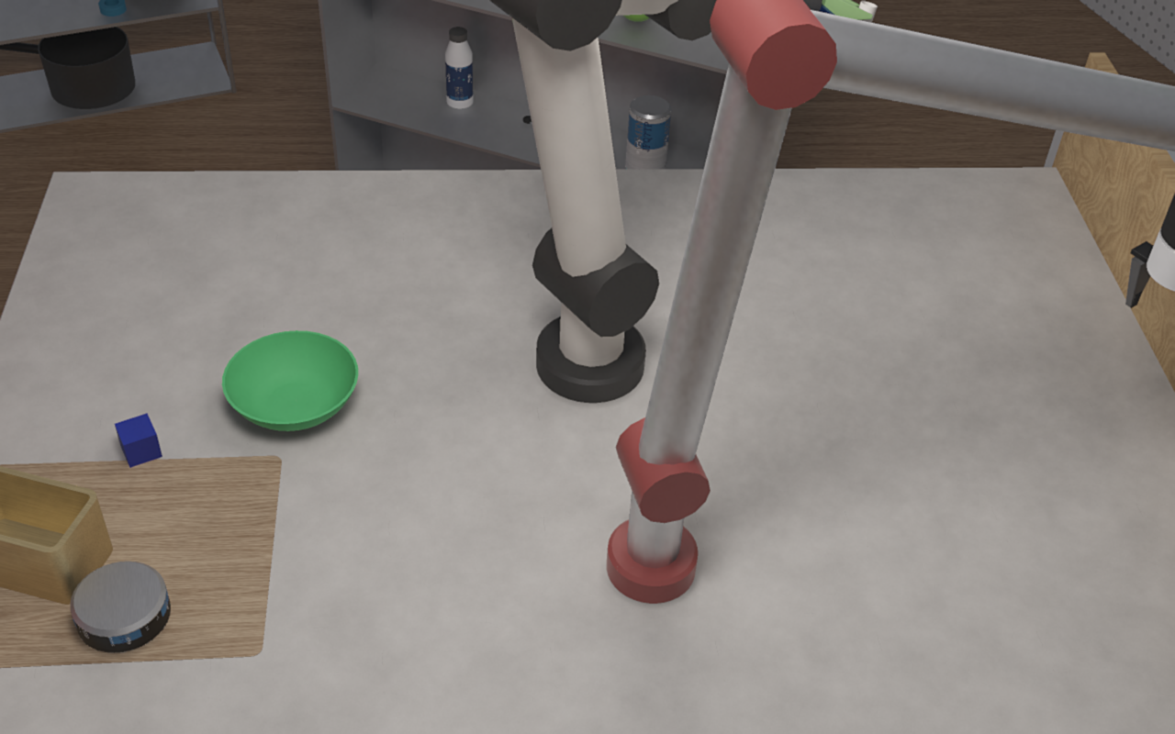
<question>How far into the scene is the bowl at (290, 380), counting from the camera in m? Tell me briefly.</question>
<answer>1.52 m, roughly.</answer>
<question>How far into the scene is the can at (120, 606), counting from the camera in m? Tell me briefly.</question>
<answer>1.26 m, roughly.</answer>
<question>How far into the scene is the point at (1132, 72), counting from the camera in m? Tell me briefly.</question>
<answer>3.54 m, roughly.</answer>
